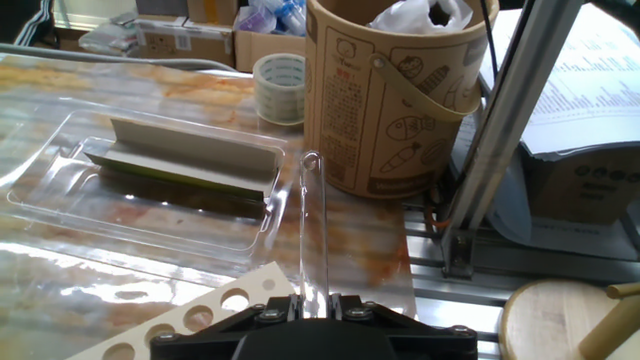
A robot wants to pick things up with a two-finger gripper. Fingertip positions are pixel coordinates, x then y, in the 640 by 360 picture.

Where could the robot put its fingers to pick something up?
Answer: [[150, 200], [181, 168]]

